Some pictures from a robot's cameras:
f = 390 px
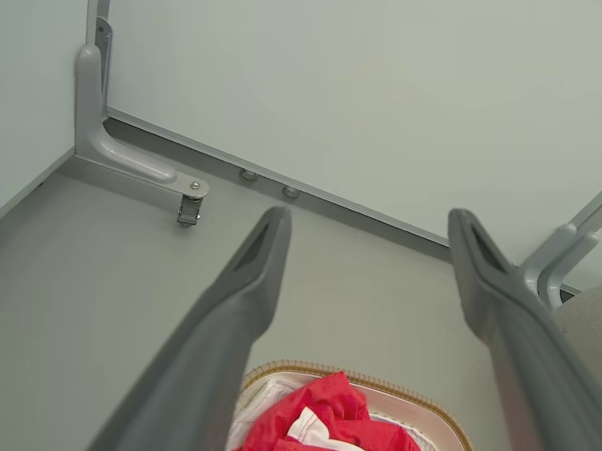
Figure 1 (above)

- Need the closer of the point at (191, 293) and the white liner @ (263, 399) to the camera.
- The white liner @ (263, 399).
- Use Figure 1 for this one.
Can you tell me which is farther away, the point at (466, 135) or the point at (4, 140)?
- The point at (466, 135).
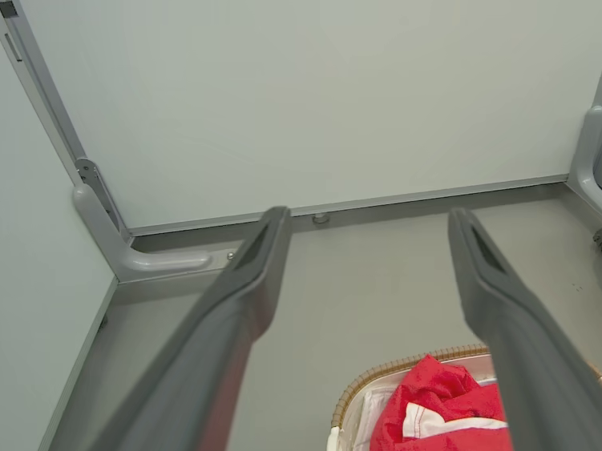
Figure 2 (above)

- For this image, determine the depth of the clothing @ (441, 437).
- Around 366 mm.
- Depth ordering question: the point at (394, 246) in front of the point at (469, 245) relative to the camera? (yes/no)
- No.
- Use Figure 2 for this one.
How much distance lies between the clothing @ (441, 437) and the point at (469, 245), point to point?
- Around 359 mm.
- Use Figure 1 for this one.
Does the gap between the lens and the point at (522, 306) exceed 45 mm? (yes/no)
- Yes.
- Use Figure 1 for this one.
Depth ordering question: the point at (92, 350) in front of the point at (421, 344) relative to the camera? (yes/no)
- Yes.
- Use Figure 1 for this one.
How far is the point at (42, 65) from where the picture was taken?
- Around 538 mm.
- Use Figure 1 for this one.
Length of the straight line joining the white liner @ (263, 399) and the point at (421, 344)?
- Around 409 mm.
